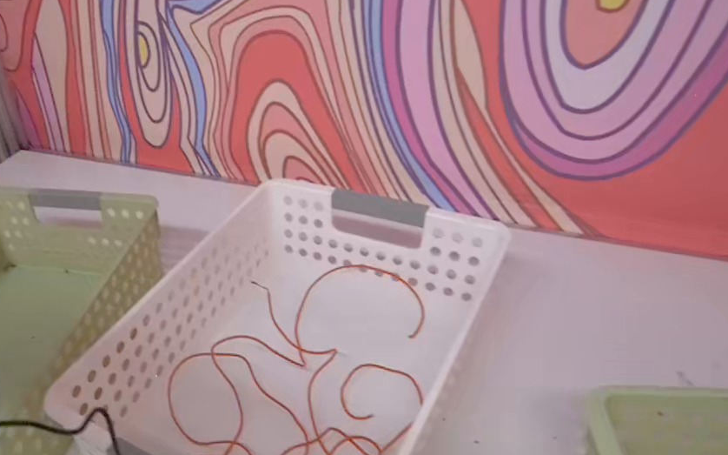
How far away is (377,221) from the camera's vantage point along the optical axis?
0.51m

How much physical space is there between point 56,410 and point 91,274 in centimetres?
26.7

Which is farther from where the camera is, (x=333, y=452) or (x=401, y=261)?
(x=401, y=261)

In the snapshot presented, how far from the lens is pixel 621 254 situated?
23.84 inches

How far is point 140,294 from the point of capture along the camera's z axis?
1.585 feet

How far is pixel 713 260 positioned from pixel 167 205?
0.52 meters

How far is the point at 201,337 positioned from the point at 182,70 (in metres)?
0.37

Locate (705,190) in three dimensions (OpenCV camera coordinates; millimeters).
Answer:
(282, -21, 618)

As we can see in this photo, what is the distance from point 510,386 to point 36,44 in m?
0.71

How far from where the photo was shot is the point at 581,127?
0.62 m

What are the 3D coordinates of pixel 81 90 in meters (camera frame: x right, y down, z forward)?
(-0.390, -0.181, 0.768)

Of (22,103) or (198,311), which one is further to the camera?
(22,103)

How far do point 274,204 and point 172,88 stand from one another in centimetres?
28.5

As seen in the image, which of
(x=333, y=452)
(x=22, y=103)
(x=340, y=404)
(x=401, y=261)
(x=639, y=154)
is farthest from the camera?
(x=22, y=103)

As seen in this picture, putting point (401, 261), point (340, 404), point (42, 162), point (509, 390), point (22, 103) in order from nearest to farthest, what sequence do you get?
point (340, 404) < point (509, 390) < point (401, 261) < point (42, 162) < point (22, 103)

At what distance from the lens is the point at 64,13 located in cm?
72.4

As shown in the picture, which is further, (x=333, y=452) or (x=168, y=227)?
(x=168, y=227)

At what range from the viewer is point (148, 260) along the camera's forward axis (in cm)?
49.2

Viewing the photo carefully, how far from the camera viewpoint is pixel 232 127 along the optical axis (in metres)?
0.73

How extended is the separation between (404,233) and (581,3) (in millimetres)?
236

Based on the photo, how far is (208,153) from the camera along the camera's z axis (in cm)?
75.2

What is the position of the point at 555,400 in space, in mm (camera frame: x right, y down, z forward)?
(129, 118, 453)

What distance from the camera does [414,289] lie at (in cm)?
51.6
